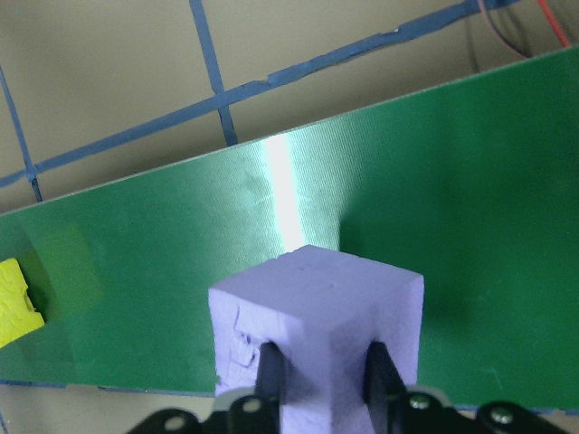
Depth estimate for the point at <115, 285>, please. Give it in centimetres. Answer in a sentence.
The depth of the point at <115, 285> is 29.2 centimetres.
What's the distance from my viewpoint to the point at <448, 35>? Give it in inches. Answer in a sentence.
Along the camera's viewing axis, the point at <448, 35> is 9.0 inches out.
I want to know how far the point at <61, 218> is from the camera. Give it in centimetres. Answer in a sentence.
From where the picture was taken, the point at <61, 218> is about 30.0 centimetres away.
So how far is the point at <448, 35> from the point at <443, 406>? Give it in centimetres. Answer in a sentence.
The distance separating the point at <448, 35> and the point at <443, 406> is roughly 19.6 centimetres.
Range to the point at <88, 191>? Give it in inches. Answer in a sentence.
The estimated depth of the point at <88, 191> from the camera is 11.0 inches.
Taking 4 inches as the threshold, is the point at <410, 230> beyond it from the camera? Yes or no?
yes
